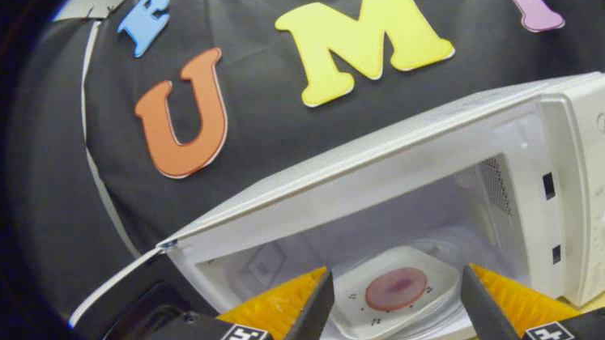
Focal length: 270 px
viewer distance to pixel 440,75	17.3in
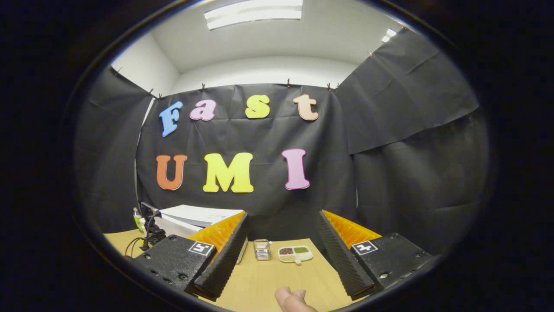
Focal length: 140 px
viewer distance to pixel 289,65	59.5in
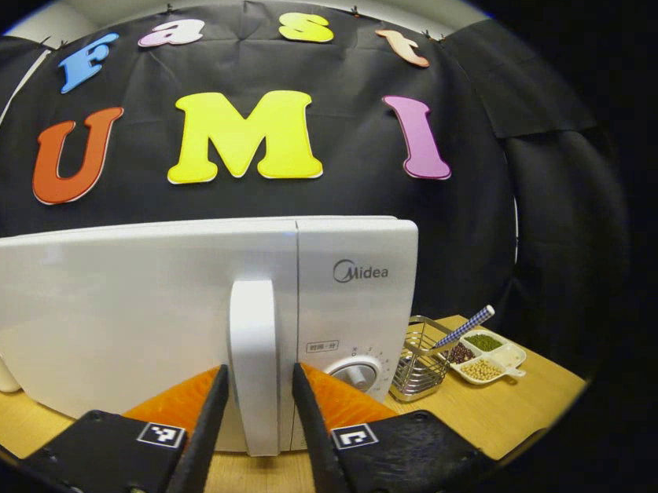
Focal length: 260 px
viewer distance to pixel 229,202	19.1in
